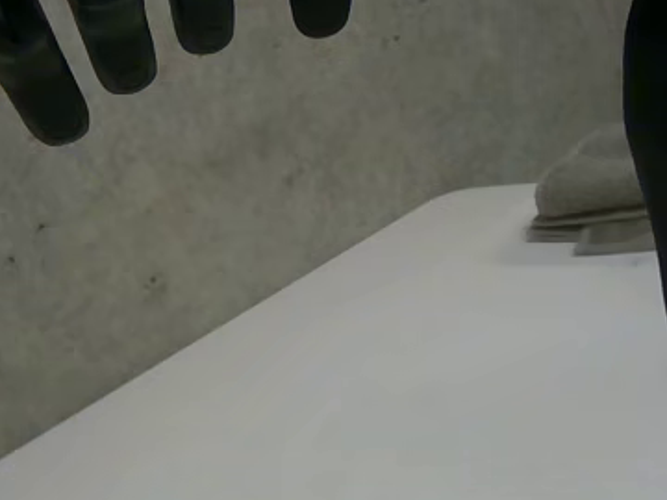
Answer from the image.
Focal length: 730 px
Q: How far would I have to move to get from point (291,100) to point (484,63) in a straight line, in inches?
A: roughly 14.0 in
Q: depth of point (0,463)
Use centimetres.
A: roughly 61.4 cm
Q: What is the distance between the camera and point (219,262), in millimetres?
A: roughly 775 mm
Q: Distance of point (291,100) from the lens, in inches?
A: roughly 33.0 in
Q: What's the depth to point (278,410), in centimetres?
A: roughly 52.5 cm
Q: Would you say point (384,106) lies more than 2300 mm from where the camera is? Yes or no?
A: no
